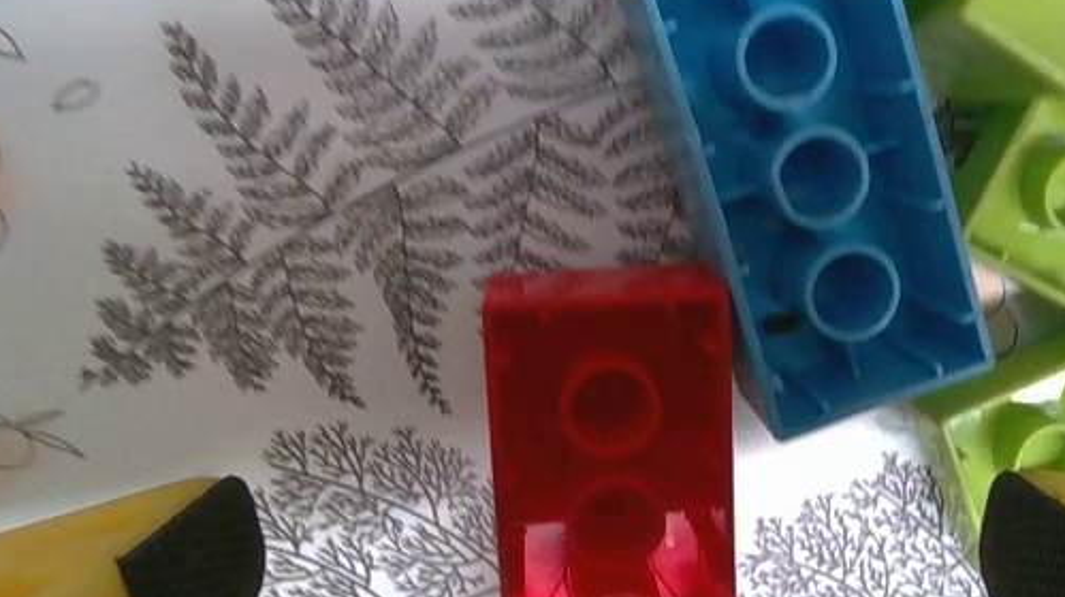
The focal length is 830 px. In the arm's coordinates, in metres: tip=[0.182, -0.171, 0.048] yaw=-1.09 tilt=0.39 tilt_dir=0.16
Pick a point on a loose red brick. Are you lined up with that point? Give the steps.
Loose red brick: at (607, 531)
Spot straight below the gripper: (603, 464)
Error right in the picture: about 0.000 m
Error up in the picture: about -0.010 m
Picture right, in the arm's axes = (cos(yaw), sin(yaw)) = (cos(-1.09), sin(-1.09)) = (0.462, -0.887)
Picture up, in the arm's axes = (-sin(yaw), cos(yaw)) = (0.887, 0.462)
Move = error right * picture right + error up * picture up = 0.000 * (0.462, -0.887) + (-0.010) * (0.887, 0.462) = (-0.009, -0.005) m
Goal = tip + move = (0.182, -0.171) + (-0.009, -0.005) = (0.173, -0.176) m
Length of the move = sqrt((-0.009)^2 + (-0.005)^2) = 0.010 m
Lined up (within 0.02 m)? 0.010 < 0.02, so yes
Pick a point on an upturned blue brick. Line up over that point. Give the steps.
Upturned blue brick: at (809, 178)
Spot straight below the gripper: (603, 464)
Error right in the picture: about 0.029 m
Error up in the picture: about 0.037 m
Picture right, in the arm's axes = (cos(yaw), sin(yaw)) = (cos(-1.09), sin(-1.09)) = (0.462, -0.887)
Picture up, in the arm's axes = (-sin(yaw), cos(yaw)) = (0.887, 0.462)
Move = error right * picture right + error up * picture up = 0.029 * (0.462, -0.887) + 0.037 * (0.887, 0.462) = (0.046, -0.009) m
Goal = tip + move = (0.182, -0.171) + (0.046, -0.009) = (0.228, -0.180) m
Length of the move = sqrt(0.046^2 + (-0.009)^2) = 0.047 m
Lined up before moving (within 0.02 m)? 0.047 >= 0.02, so no
